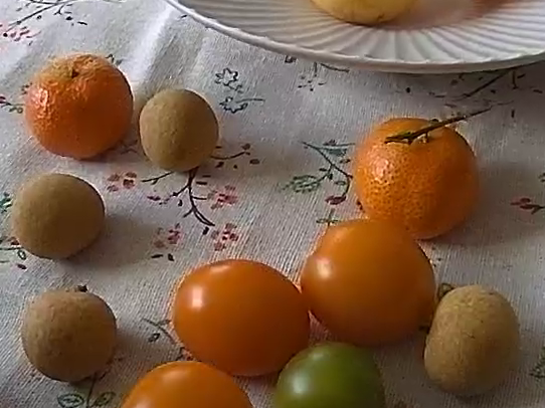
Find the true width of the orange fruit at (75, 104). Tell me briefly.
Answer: The real-world width of the orange fruit at (75, 104) is close to 1.5 in.
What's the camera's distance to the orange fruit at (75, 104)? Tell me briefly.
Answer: Looking through the camera, the orange fruit at (75, 104) is about 9.6 in away.
